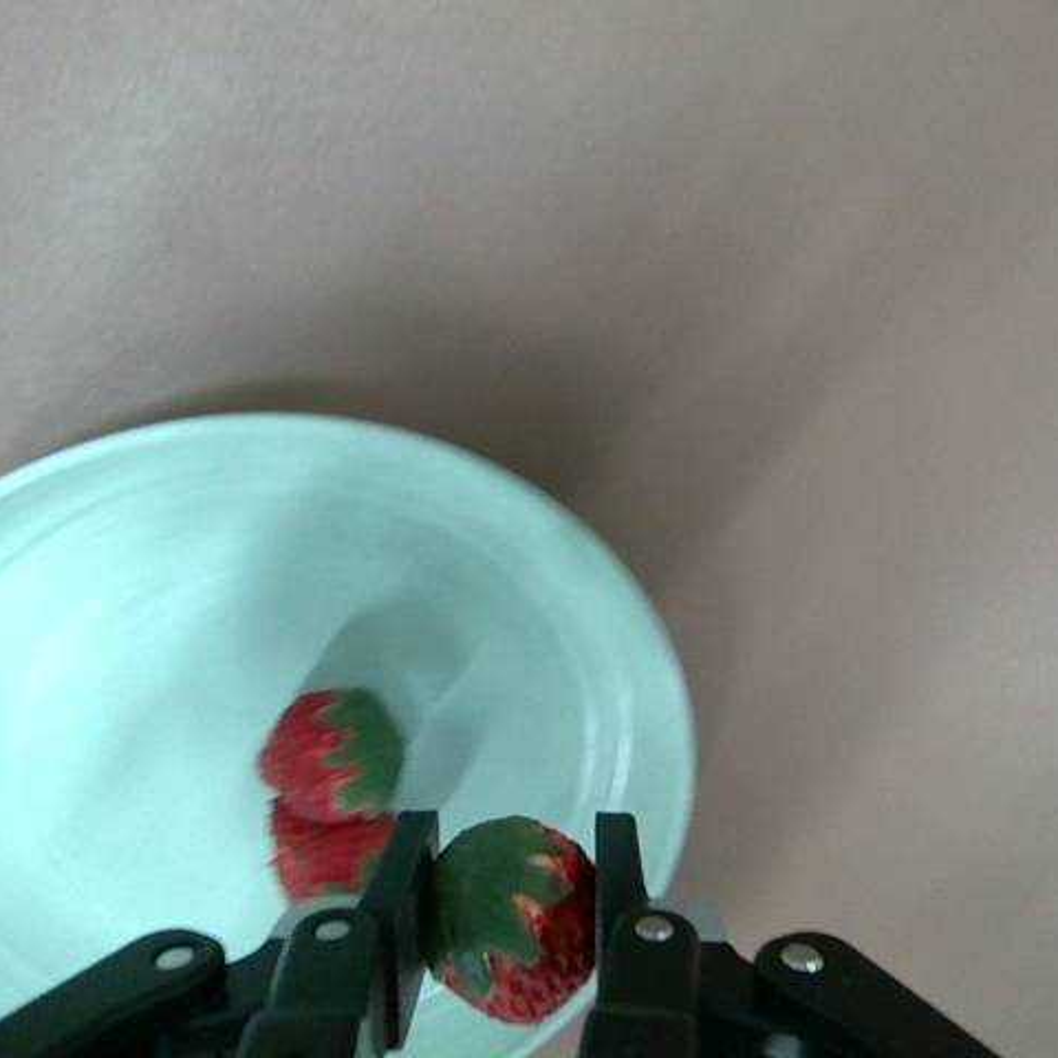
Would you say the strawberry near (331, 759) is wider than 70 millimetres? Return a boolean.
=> false
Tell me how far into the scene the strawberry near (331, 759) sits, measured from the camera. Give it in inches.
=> 7.7 inches
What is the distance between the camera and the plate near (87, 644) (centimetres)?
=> 19.1 centimetres
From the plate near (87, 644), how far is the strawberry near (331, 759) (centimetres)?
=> 6.1 centimetres
